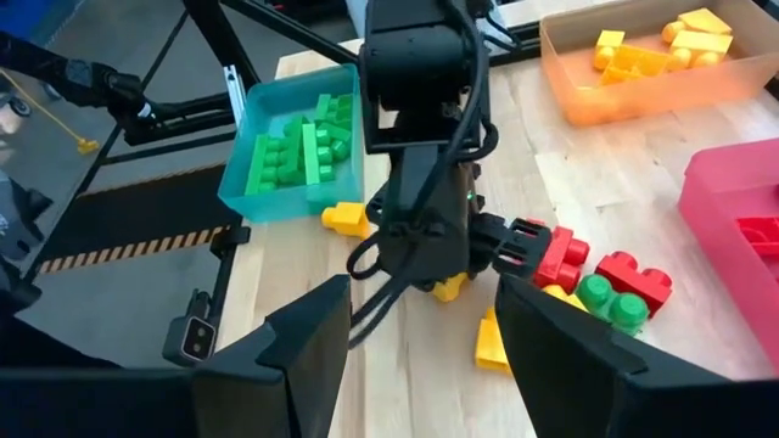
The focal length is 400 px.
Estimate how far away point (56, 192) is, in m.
2.26
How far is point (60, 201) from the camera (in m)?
2.19
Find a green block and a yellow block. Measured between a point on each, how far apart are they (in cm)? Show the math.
Green block: at (309, 129), depth ≈ 57.3 cm
Yellow block: at (612, 37), depth ≈ 56.9 cm
Difference across the image ≈ 46.2 cm
Depth difference = 57.3 - 56.9 = 0.4 cm
Distance = √(difference across the image² + depth difference²) = √(46.2² + 0.4²) = 46.2 cm
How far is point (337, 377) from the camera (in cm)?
8.8
